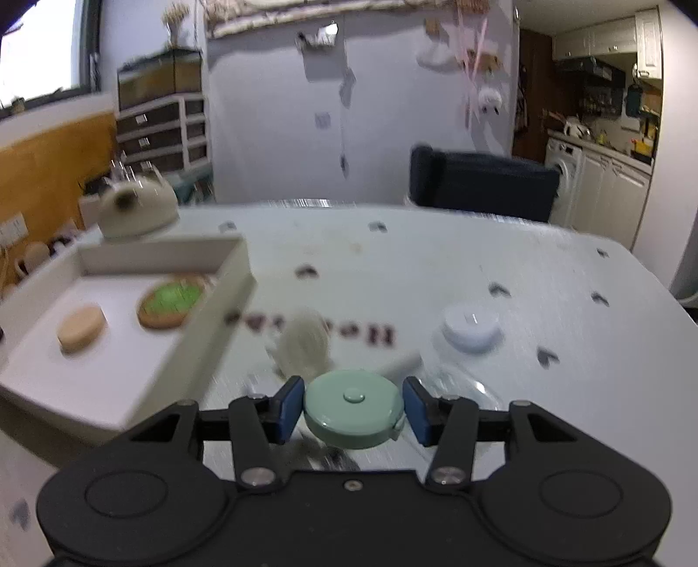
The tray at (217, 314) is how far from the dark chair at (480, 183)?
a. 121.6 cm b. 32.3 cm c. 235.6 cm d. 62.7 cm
d
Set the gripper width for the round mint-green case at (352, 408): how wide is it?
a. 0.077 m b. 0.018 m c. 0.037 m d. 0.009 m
c
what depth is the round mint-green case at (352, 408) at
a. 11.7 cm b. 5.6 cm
a
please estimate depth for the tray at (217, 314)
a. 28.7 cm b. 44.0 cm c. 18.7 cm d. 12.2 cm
a
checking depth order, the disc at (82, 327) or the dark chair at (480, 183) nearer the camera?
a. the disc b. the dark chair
a
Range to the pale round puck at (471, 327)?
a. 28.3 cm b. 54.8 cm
a
